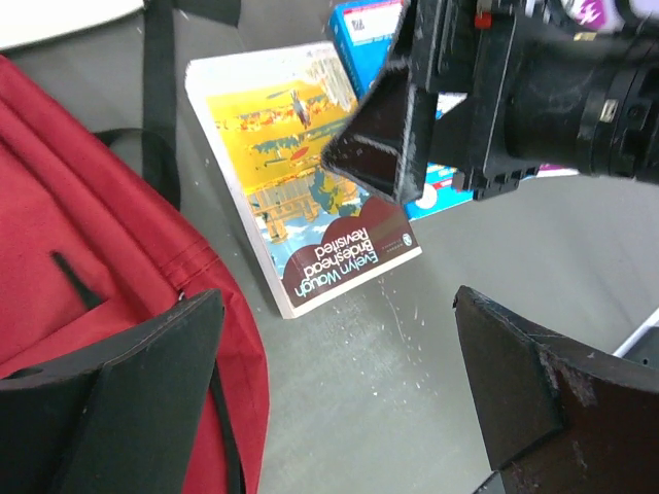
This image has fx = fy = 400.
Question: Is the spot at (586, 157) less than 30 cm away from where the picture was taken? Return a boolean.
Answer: true

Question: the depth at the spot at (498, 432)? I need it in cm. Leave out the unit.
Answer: 10.8

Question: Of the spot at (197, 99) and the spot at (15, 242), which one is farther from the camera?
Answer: spot at (197, 99)

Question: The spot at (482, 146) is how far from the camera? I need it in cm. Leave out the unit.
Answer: 18.0

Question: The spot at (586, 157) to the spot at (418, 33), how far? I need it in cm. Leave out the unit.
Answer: 8.6

